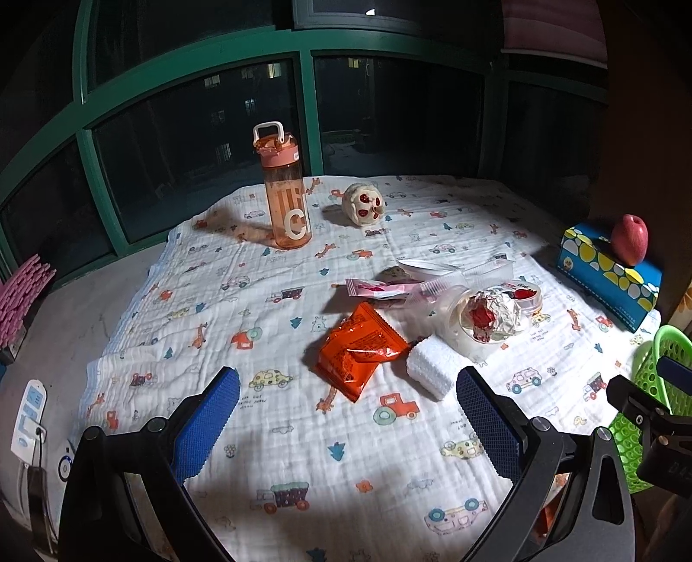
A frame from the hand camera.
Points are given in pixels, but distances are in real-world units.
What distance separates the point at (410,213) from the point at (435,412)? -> ~0.463 m
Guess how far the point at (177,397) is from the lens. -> ~0.259 m
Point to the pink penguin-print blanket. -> I can't spot any pink penguin-print blanket.
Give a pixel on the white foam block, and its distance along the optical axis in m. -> (430,372), 0.251 m
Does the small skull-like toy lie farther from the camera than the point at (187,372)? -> yep
